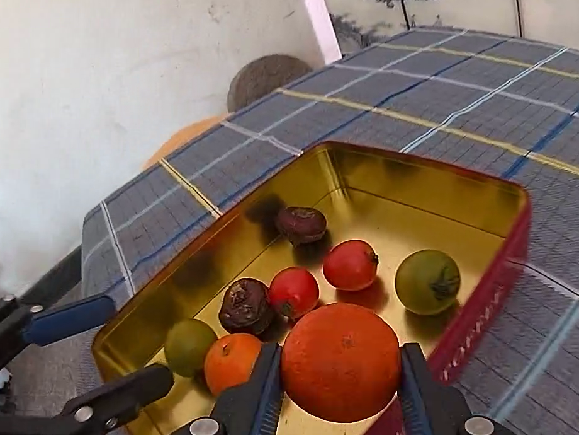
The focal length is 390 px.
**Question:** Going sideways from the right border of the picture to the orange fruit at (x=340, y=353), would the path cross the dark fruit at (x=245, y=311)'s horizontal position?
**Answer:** no

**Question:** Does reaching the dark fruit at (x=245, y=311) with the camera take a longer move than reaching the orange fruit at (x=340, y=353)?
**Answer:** yes

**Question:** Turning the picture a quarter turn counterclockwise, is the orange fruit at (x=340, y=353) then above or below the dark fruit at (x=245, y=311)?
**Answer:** above

